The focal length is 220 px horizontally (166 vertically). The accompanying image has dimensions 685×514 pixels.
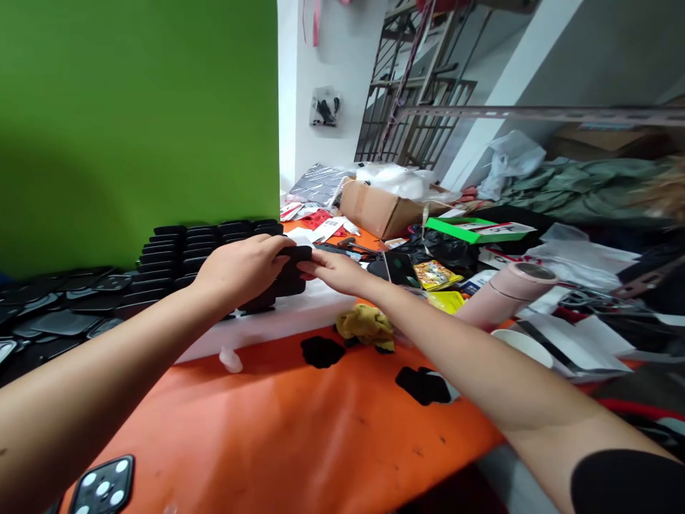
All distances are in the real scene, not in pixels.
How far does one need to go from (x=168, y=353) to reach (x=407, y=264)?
0.727m

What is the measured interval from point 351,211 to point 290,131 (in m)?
0.571

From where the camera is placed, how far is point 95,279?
0.386 meters

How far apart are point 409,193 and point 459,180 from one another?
1582 millimetres

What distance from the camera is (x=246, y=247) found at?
0.219m

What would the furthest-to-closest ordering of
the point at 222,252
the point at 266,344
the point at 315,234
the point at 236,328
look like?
the point at 315,234, the point at 266,344, the point at 236,328, the point at 222,252

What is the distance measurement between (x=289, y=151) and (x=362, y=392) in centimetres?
119.7

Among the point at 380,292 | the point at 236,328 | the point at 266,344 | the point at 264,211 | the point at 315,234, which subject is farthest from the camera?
the point at 315,234

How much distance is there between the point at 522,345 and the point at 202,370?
0.557 m

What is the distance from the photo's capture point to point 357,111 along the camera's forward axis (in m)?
1.002

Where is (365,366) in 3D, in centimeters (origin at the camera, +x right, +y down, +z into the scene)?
(3.8, 26.4, 42.6)

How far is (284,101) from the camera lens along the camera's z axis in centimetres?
88.2

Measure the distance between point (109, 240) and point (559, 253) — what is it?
135.6 cm

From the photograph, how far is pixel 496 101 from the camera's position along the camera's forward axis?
1612mm

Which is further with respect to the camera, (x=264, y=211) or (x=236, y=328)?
(x=264, y=211)

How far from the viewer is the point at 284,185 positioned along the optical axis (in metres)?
1.176

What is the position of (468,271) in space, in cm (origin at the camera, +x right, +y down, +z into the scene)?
(34.8, 5.3, 70.9)

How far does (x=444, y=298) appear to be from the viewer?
59.0 cm

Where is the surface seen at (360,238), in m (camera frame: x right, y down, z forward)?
(0.062, -0.093, 0.859)

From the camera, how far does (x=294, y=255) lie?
29.9 cm

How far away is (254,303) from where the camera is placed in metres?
0.331

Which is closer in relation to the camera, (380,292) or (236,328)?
(380,292)
